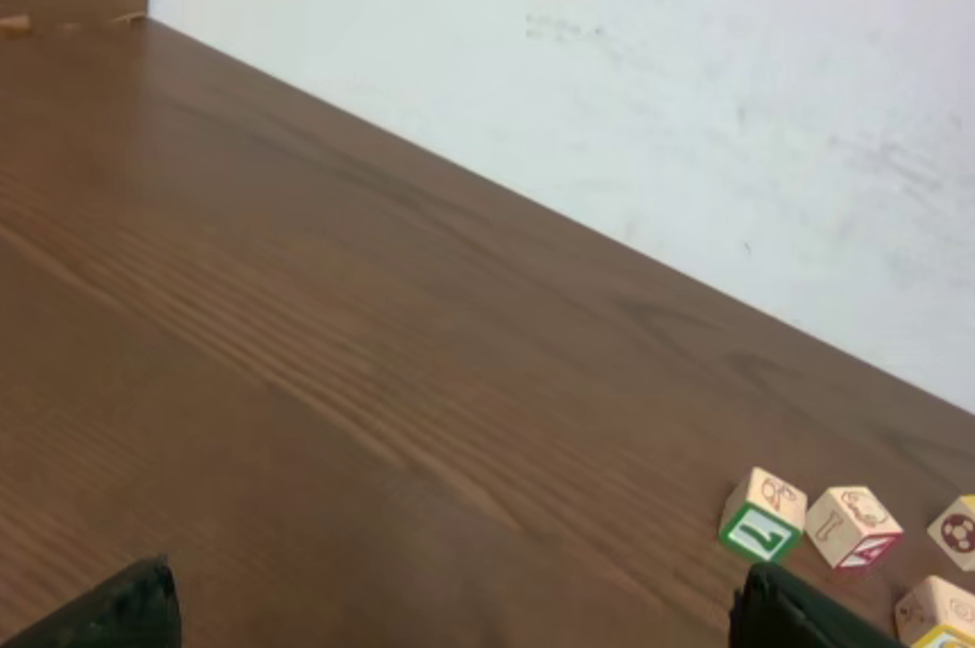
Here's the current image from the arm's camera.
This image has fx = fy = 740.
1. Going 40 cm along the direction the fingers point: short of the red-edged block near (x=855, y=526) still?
No.
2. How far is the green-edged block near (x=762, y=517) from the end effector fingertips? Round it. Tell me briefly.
30 cm.
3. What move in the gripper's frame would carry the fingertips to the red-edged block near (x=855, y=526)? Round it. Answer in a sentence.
Measured from the fingertips in the gripper frame, the red-edged block near (x=855, y=526) lies 20 cm right, 17 cm down and 22 cm forward.
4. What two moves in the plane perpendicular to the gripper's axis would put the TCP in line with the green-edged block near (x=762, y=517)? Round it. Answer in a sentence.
It's 15 cm right and 16 cm down in the gripper's frame.
